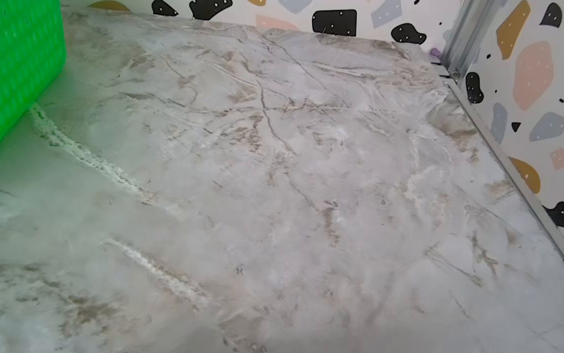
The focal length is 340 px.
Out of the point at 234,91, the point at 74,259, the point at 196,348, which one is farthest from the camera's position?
the point at 234,91

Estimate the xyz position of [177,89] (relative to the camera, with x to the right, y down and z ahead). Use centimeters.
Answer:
(-8.7, -6.6, 30.4)

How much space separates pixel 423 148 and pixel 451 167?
28 mm

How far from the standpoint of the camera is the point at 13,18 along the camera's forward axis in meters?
0.223

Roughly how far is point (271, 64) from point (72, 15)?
20.1cm

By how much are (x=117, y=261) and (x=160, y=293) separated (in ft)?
0.101

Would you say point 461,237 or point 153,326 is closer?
point 153,326

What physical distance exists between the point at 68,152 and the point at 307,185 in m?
0.161

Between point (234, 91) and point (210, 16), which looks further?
point (210, 16)

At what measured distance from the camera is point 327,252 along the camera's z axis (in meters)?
0.205

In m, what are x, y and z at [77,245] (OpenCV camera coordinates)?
(-0.111, 0.037, 0.192)

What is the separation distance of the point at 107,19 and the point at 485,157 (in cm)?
38.4

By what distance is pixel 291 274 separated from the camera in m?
0.192

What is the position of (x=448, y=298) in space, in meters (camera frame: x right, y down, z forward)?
(0.101, 0.069, 0.190)

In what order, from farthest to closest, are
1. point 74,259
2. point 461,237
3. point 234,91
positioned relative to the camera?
point 234,91
point 461,237
point 74,259

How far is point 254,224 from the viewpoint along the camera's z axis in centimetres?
21.4

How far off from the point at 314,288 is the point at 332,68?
0.790 ft

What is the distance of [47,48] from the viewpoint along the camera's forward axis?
0.875ft

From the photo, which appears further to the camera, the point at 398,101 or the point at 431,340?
the point at 398,101

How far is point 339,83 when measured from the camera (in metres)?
0.345

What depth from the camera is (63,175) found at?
0.225 m

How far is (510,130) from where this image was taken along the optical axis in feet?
1.209

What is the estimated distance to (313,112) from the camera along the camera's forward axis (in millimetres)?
305
